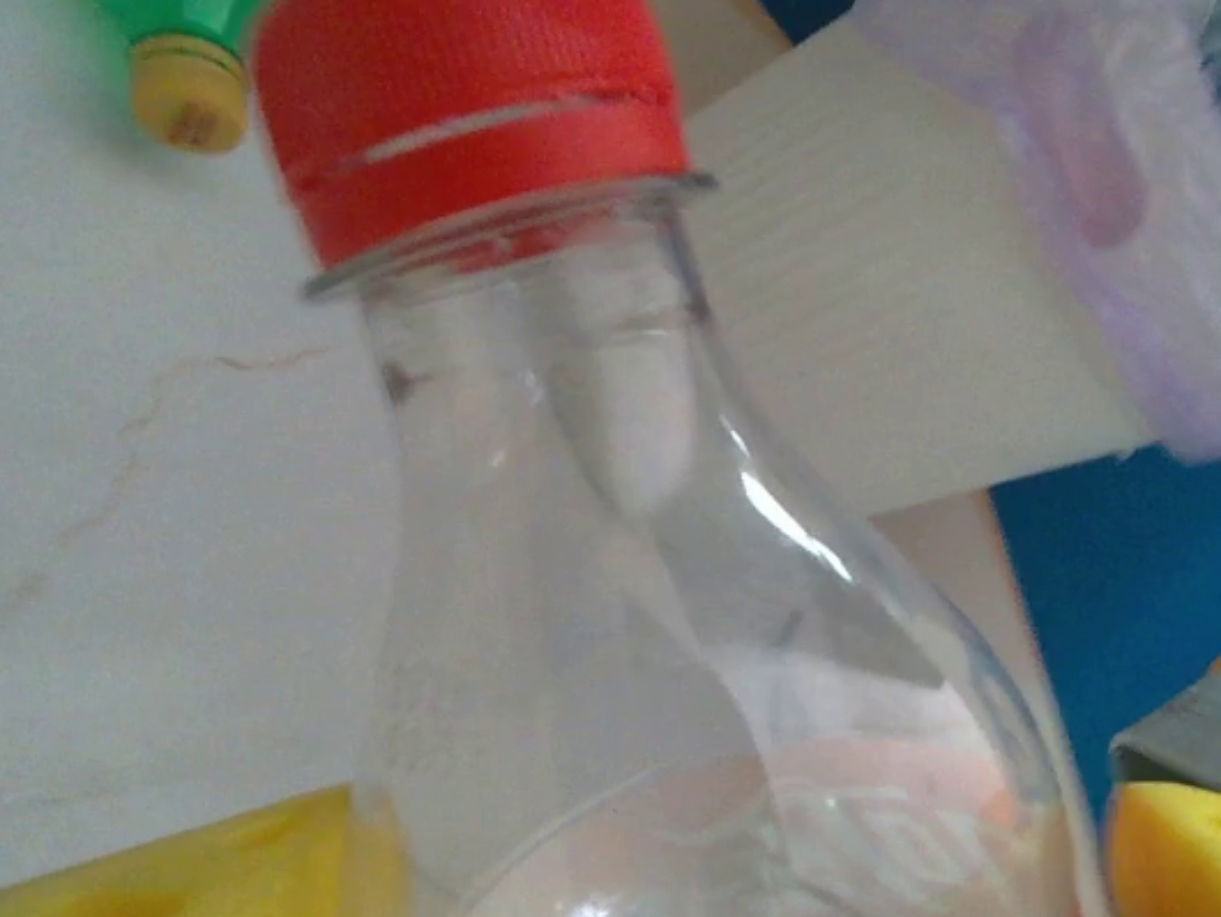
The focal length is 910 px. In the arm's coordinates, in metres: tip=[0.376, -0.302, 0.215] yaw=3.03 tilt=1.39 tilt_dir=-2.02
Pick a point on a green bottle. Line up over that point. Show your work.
Green bottle: pixel (171, 12)
Where the gripper would land: (753, 831)
Gap right in the image ≈ -0.081 m
Gap up in the image ≈ 0.244 m
Image right, in the arm's axes = (cos(yaw), sin(yaw)) = (cos(3.03), sin(3.03)) = (-0.994, 0.111)
Image up, in the arm's axes = (-sin(yaw), cos(yaw)) = (-0.111, -0.994)
Move = gap right · image right + gap up · image up = -0.081 · (-0.994, 0.111) + 0.244 · (-0.111, -0.994) = (0.053, -0.252) m
Target = tip + move = (0.376, -0.302) + (0.053, -0.252) = (0.429, -0.554) m
Distance to move = √(0.053² + (-0.252)²) = 0.258 m
Lined up before the move (within 0.02 m)? 0.258 ≥ 0.02, so no
